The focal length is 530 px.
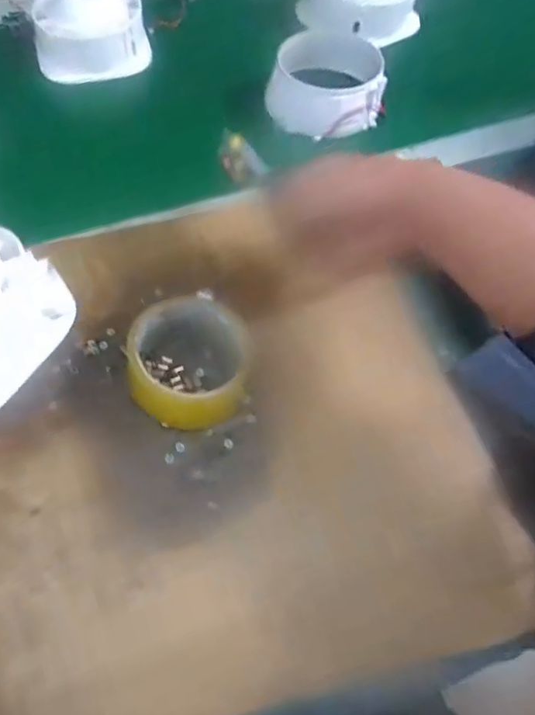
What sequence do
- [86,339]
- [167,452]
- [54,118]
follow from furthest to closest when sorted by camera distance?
[54,118]
[86,339]
[167,452]

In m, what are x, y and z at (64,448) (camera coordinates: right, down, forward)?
(-0.154, 0.068, 0.374)

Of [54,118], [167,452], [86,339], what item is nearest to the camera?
[167,452]

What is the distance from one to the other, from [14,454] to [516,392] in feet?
1.061

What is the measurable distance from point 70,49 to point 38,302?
45.4cm

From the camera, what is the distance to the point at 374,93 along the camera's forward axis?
22.67 inches

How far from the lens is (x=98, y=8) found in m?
0.600

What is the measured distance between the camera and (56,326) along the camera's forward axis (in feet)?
1.044

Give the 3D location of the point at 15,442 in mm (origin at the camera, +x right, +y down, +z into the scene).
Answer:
(-191, 64, 369)

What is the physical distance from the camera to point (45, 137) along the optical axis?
0.745m

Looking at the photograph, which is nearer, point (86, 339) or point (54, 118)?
point (86, 339)

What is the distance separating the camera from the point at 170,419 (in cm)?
37.9

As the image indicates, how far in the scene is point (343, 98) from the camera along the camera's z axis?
575 mm

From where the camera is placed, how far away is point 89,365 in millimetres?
406

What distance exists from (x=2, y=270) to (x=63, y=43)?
1.457 ft

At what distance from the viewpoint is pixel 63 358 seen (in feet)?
1.340

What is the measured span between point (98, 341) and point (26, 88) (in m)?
0.480

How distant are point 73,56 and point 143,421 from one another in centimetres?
47.8

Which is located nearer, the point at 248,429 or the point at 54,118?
the point at 248,429

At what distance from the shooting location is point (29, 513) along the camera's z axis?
0.345 metres

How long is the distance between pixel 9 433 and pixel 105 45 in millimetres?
489

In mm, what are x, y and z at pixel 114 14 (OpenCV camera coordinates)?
(-186, -403, 608)
